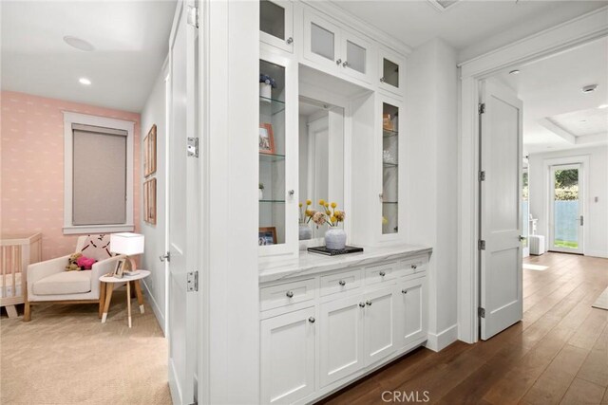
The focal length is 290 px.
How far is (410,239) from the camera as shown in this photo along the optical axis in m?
2.68

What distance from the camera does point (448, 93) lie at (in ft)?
8.64

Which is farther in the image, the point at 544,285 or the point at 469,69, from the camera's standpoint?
the point at 544,285

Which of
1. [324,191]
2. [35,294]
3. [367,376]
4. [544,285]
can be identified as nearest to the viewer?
[367,376]

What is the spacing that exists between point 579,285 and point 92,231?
7.45m

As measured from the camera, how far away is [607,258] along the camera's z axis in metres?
6.73

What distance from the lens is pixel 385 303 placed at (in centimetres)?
214

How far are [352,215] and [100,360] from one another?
239cm

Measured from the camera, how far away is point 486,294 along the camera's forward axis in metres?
2.70

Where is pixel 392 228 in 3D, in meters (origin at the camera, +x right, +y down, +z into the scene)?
(0.80, 0.23, 2.65)

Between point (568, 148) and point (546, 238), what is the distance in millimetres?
2350

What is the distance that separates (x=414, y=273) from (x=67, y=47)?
12.4 ft

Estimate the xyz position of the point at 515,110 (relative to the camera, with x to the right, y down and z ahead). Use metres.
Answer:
(2.23, -0.97, 3.10)

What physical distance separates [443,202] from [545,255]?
674cm

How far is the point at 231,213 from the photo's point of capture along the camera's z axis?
1.36 metres

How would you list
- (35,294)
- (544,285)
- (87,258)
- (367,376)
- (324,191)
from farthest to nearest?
(544,285) → (87,258) → (35,294) → (324,191) → (367,376)

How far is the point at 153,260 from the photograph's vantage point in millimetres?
3555

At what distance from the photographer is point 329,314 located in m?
1.82

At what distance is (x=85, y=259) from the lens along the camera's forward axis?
12.2 ft

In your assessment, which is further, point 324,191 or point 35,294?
point 35,294

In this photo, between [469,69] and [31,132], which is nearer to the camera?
[469,69]

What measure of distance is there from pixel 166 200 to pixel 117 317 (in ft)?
5.19

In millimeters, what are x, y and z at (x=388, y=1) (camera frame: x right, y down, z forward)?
(593, -1421, 2076)
